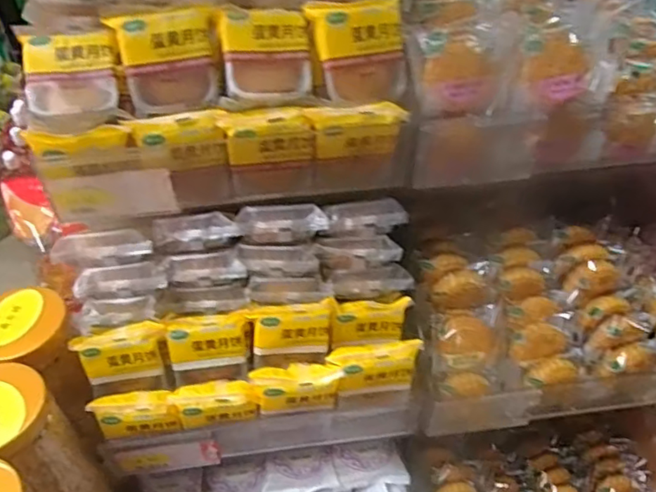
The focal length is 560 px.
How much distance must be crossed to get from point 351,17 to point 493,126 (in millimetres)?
139

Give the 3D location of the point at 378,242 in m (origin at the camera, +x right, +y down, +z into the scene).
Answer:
(0.045, -0.001, 0.511)

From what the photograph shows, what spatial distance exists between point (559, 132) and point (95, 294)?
16.37 inches

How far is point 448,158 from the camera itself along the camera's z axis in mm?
486

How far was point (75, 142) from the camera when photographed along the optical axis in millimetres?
428

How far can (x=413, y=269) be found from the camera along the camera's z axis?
1.895 feet

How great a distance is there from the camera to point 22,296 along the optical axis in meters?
0.480

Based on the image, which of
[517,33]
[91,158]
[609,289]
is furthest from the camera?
[609,289]

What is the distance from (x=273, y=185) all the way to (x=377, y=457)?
1.027 feet

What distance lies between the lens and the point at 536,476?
66.7 centimetres

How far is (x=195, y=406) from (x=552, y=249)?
15.01 inches

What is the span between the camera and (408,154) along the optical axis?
1.566 ft

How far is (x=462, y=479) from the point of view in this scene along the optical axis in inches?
23.62

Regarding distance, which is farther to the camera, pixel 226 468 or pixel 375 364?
pixel 226 468

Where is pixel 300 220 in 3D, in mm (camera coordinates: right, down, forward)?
(-24, -19, 486)

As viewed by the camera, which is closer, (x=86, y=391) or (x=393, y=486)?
(x=86, y=391)

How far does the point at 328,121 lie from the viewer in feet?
1.467

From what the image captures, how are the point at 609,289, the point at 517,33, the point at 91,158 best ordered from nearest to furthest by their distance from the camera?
the point at 91,158, the point at 517,33, the point at 609,289

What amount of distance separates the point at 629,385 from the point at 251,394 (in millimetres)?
372

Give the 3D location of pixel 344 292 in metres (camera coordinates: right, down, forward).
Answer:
(0.015, 0.045, 0.519)

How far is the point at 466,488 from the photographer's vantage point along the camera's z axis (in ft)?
1.941

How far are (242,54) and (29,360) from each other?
29.7 centimetres

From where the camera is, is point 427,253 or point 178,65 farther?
point 427,253
